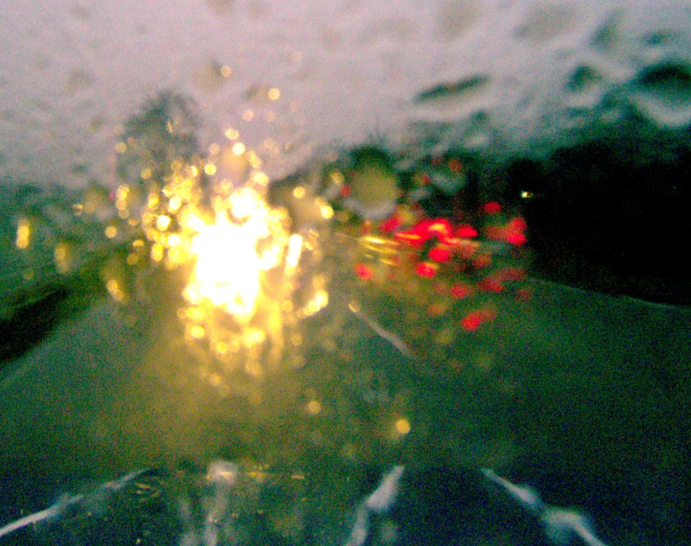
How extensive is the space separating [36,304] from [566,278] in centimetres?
785

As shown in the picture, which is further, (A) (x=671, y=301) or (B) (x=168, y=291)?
(B) (x=168, y=291)

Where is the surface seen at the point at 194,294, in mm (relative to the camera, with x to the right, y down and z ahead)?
(-2920, 436, 9425)

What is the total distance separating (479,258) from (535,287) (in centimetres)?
76

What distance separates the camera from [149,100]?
3691 centimetres

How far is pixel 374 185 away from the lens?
3784 centimetres

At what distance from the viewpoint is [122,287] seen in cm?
1033

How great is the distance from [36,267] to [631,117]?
29.9 metres

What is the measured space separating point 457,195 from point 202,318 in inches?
738

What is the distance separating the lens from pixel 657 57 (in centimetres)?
2044

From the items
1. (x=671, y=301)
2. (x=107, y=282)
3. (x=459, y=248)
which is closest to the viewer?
(x=459, y=248)

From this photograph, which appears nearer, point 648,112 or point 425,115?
point 648,112

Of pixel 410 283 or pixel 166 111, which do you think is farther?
pixel 166 111

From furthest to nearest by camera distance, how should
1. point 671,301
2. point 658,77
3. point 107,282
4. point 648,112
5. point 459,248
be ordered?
point 658,77, point 648,112, point 107,282, point 671,301, point 459,248

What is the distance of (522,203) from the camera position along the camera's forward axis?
2011 centimetres

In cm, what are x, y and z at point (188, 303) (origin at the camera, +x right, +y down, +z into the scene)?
(-279, 57, 871)

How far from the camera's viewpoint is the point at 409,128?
35310 mm

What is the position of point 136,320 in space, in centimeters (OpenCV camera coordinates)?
(-317, 74, 730)

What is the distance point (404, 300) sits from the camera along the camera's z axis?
353 inches

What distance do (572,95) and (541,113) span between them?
136 cm

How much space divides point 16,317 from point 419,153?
3244cm

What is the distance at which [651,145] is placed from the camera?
625 inches

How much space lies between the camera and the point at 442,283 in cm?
820
